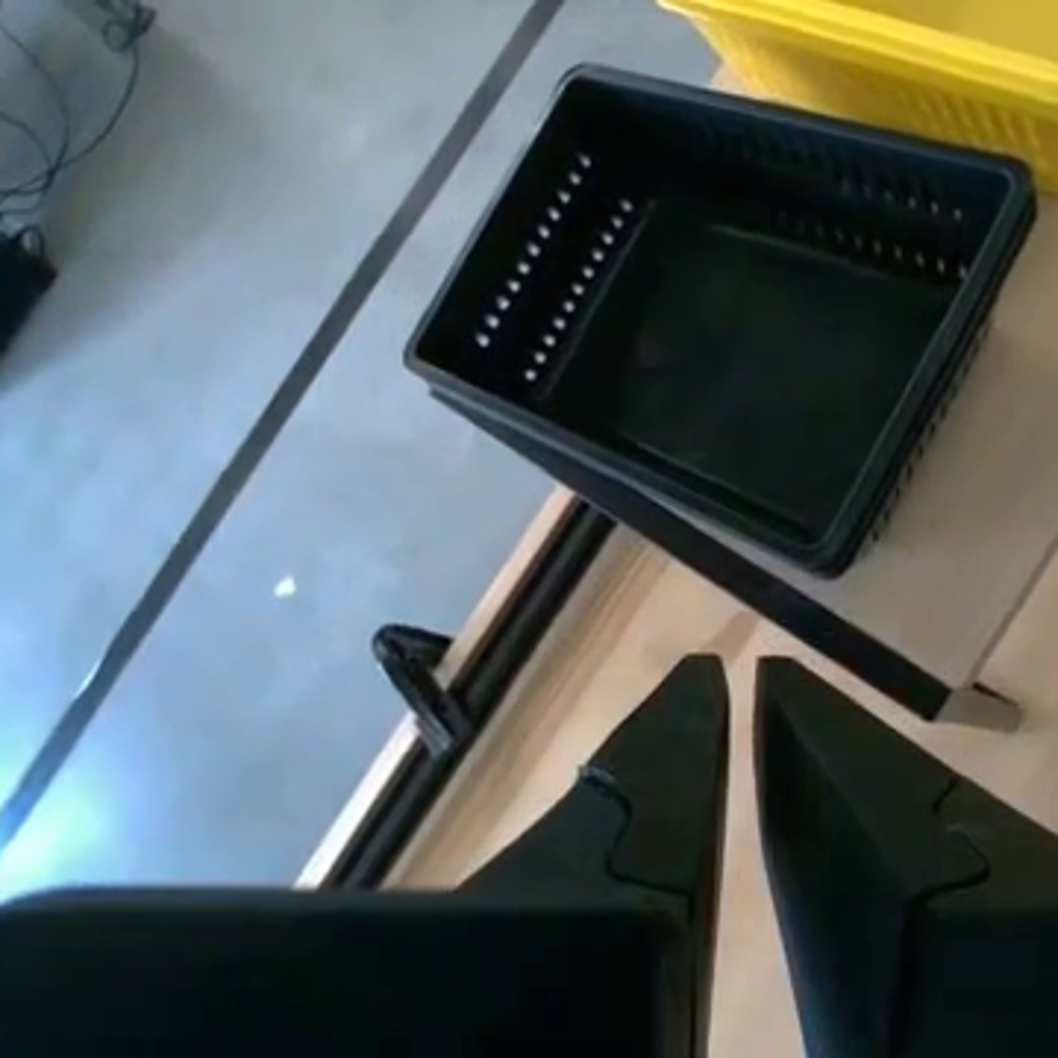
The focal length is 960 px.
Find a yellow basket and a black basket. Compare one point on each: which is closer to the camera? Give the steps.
Yellow basket: pixel (1003, 74), depth ≈ 25.3 cm
Black basket: pixel (709, 310), depth ≈ 33.8 cm
Comparison: 25.3 < 33.8
Answer: yellow basket
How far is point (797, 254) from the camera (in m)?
0.33
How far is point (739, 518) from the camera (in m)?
0.26
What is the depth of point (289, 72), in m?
2.23
